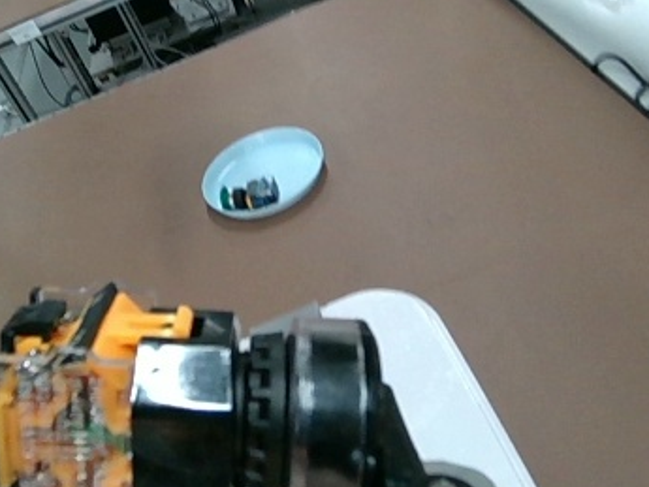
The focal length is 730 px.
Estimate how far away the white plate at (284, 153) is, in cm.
106.9
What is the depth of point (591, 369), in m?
0.672
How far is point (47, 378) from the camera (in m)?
0.121
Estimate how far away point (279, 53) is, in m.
1.368
